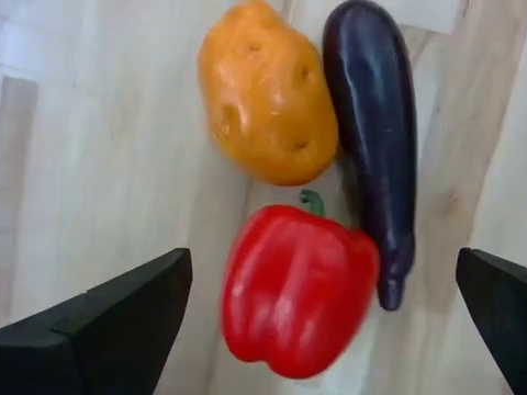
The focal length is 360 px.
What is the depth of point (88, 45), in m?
0.215
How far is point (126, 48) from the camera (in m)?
0.215
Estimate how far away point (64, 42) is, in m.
0.216
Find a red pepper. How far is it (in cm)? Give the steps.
Position in the image: (296, 290)
Edge pixels: (267, 364), (323, 218)
Size in the image = sqrt((323 - 267)^2 + (364 - 218)^2) = 156 px
Physical size ≈ 6.8 cm
Depth = focal length * physical size / size in the image = 360 * 6.8 / 156 = 15.7 cm
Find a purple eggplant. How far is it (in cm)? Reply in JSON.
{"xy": [373, 133], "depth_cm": 17.9}
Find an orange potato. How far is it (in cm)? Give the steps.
Position in the image: (266, 96)
Edge pixels: (207, 109), (324, 80)
Size in the image = sqrt((324 - 207)^2 + (109 - 80)^2) = 121 px
Physical size ≈ 5.8 cm
Depth = focal length * physical size / size in the image = 360 * 5.8 / 121 = 17.3 cm
